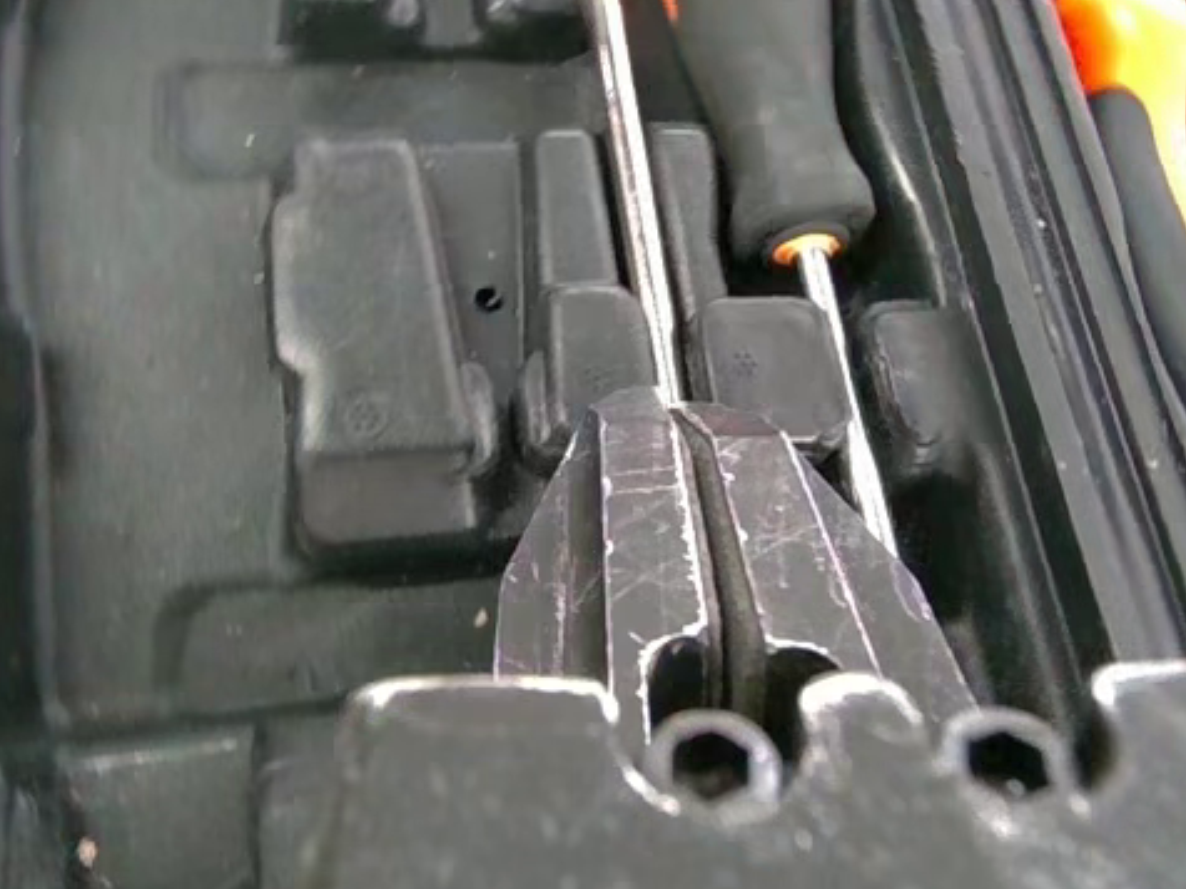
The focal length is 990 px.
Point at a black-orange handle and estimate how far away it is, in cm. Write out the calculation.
Location: (748, 33)
Edge pixels: (676, 41), (830, 10)
Span in pixels = √((830 − 676)² + (41 − 10)²) = 157 px
Actual span ≈ 2.2 cm
Depth = focal length × actual span / span in pixels = 990 × 2.2 / 157 = 13.9 cm
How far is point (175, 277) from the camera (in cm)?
12.9
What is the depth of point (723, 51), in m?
0.135
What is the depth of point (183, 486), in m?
0.120
